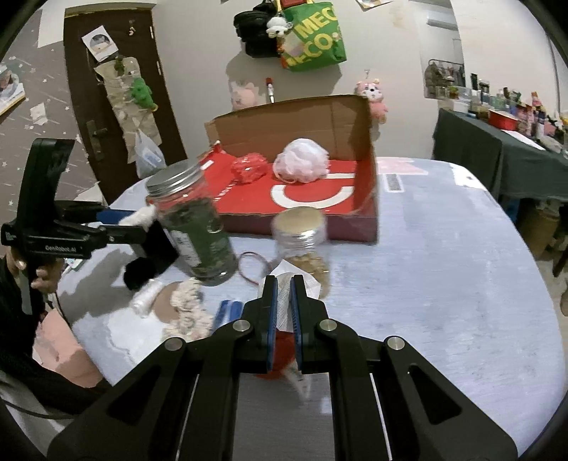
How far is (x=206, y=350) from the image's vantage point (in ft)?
0.226

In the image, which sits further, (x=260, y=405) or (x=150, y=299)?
(x=150, y=299)

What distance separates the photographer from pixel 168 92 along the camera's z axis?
4.312ft

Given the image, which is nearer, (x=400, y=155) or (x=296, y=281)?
(x=296, y=281)

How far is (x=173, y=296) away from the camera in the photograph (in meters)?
0.183

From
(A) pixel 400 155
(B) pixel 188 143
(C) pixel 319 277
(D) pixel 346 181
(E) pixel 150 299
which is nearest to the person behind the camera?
(C) pixel 319 277

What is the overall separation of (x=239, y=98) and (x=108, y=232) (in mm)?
1273

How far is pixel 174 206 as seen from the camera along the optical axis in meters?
0.172

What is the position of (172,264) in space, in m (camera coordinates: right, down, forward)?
(-0.150, 0.053, 0.270)

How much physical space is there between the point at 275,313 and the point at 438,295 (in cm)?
16.0

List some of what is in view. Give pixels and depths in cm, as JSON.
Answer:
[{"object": "white sachet", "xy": [284, 301], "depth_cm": 11.6}]

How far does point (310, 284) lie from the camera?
13.2cm

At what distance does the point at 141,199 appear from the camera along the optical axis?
1.654 ft

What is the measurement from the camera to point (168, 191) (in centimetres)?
16.3

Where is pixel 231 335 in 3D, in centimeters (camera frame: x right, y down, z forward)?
(-1.8, 4.0, 7.1)

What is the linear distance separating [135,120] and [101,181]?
451 millimetres

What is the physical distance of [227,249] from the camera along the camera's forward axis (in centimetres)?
22.6

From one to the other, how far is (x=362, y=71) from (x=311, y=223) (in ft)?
4.016
